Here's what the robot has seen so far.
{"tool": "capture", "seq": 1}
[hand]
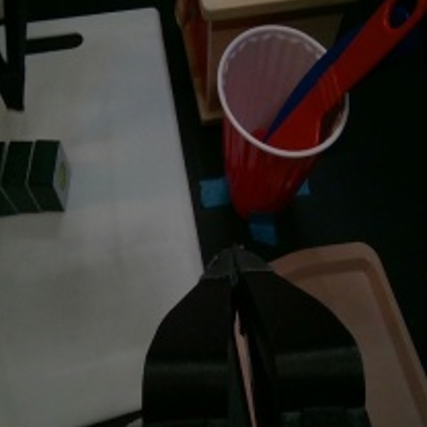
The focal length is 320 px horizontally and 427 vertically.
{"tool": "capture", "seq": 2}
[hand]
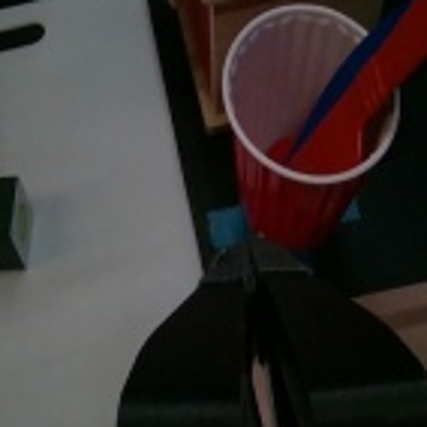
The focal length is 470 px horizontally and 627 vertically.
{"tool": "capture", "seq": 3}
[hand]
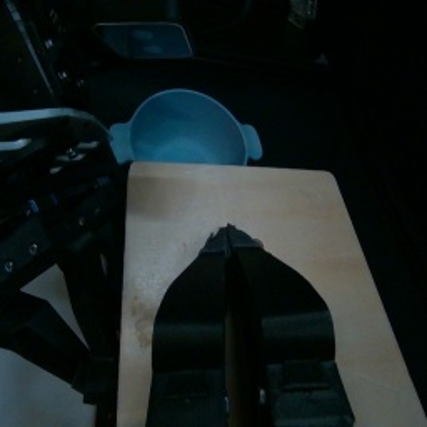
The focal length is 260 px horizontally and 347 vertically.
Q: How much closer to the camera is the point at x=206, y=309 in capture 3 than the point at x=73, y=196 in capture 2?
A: 28.7 cm
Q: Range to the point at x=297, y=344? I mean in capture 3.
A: About 7.2 cm
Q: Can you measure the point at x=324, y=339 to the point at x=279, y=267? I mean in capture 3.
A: About 2.8 cm
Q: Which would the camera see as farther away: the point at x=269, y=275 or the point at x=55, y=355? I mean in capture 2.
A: The point at x=55, y=355
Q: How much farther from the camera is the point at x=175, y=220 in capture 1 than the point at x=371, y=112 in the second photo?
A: 6.3 cm
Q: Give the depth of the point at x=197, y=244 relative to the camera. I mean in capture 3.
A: About 14.2 cm
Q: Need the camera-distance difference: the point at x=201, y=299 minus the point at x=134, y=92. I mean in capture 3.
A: About -31.8 cm
